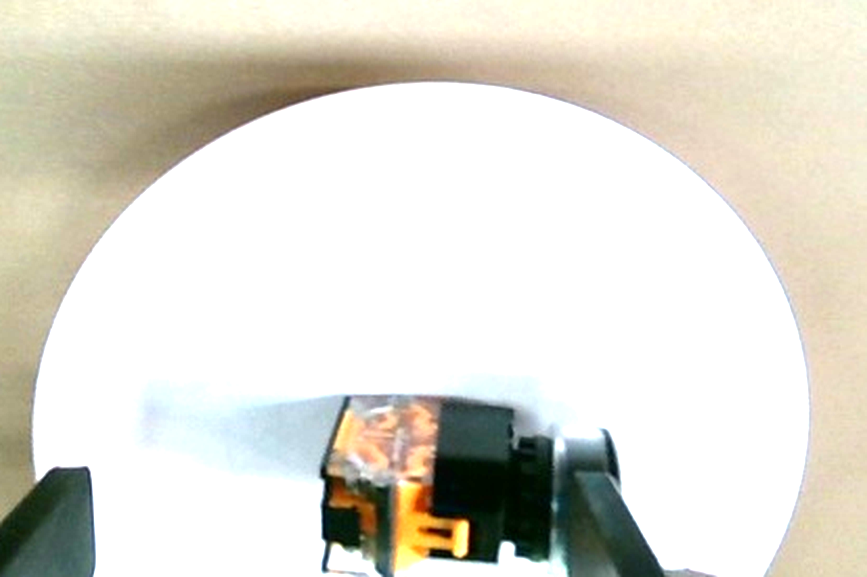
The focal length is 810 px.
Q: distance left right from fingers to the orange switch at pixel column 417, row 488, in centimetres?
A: right by 1.6 centimetres
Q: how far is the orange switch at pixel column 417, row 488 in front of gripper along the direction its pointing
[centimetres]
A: 1.3 centimetres
